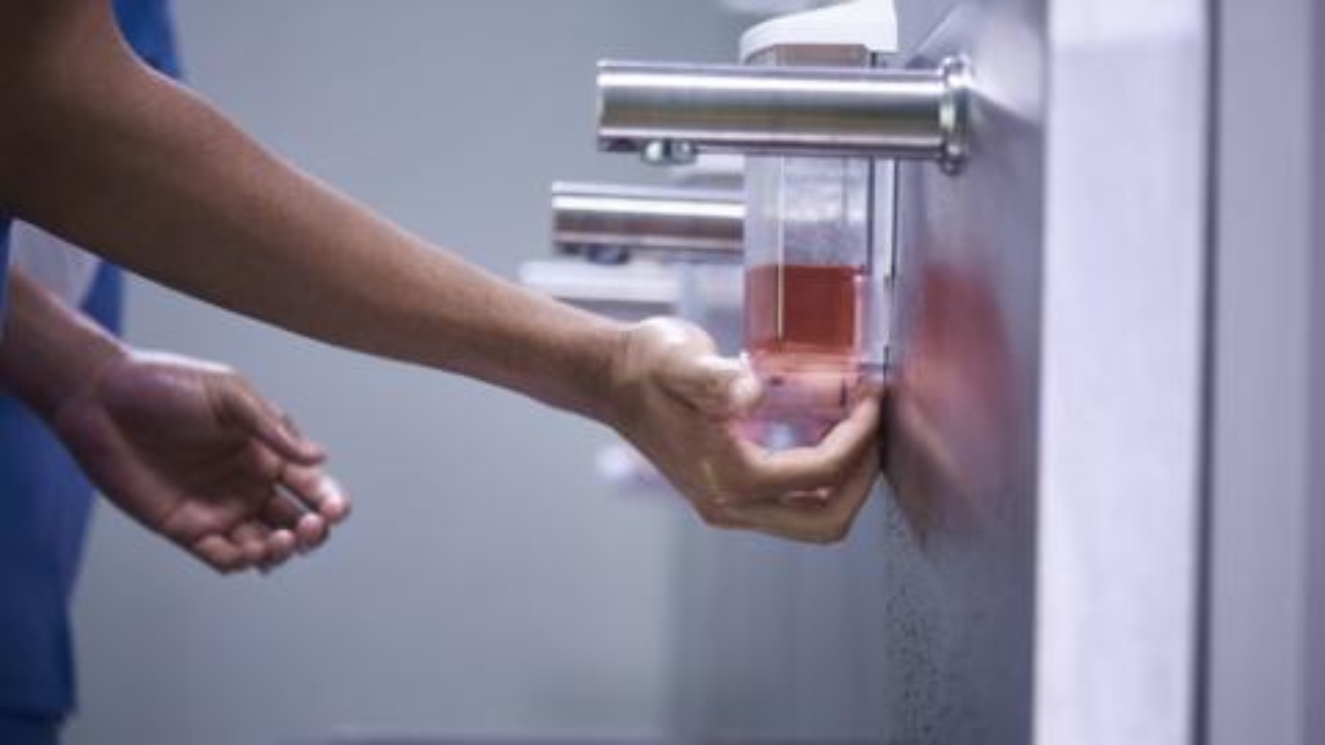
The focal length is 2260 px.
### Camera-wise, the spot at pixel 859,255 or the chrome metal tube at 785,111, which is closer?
The chrome metal tube at 785,111 is closer.

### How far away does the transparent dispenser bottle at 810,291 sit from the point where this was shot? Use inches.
Estimated at 47.4 inches.

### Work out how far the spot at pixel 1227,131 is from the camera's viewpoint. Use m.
About 0.928 meters from the camera.

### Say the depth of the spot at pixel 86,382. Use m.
1.769 meters from the camera.

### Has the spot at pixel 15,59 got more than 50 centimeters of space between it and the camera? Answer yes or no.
Yes.

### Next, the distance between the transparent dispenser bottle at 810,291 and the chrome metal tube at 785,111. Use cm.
Just about 17.4 centimeters.

